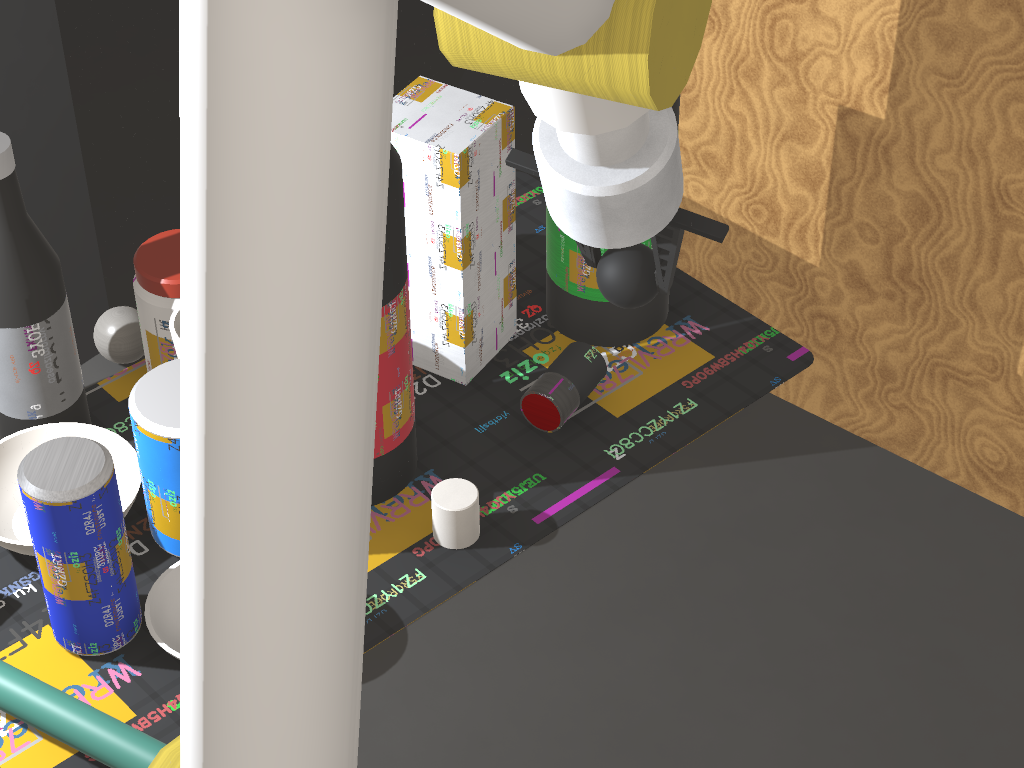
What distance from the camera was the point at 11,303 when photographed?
1.215 m

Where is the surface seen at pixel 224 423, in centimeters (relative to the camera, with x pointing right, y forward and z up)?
(-10.4, 71.7, -1.4)

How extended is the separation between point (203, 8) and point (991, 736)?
26.97 inches

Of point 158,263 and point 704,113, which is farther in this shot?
point 704,113

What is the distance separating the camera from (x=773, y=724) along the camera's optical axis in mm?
1132

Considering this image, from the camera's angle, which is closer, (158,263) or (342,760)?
(342,760)

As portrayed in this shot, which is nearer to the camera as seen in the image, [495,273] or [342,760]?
[342,760]

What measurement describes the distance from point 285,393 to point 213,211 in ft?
0.234

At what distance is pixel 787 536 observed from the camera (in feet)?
4.092

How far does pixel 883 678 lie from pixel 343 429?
1.759 ft

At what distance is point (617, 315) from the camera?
4.503 ft

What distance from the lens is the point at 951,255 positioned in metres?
1.540

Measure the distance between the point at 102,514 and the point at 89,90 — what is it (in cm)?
207.8

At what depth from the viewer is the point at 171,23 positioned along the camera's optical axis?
322.6 centimetres

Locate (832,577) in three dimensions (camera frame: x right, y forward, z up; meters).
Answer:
(0.197, 1.220, -0.119)

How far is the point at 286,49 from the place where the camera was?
64.5 centimetres

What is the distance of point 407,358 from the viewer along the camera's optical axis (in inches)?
48.30
